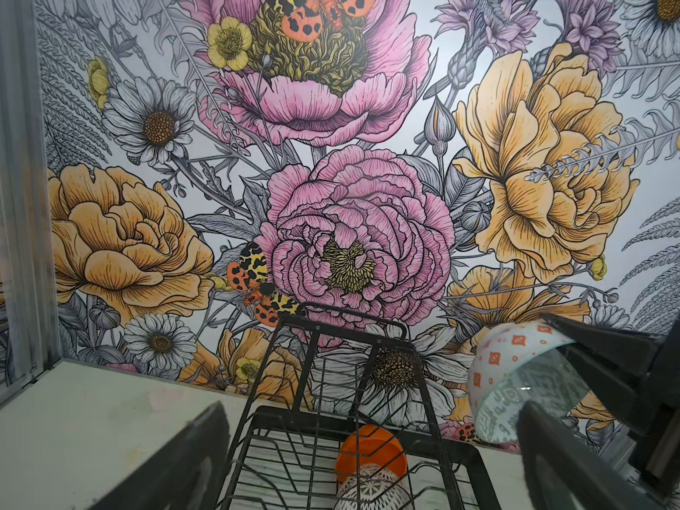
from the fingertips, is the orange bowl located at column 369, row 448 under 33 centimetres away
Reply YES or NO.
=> NO
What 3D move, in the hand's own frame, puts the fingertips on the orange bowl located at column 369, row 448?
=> left by 0.4 centimetres, down by 36.7 centimetres, forward by 21.9 centimetres
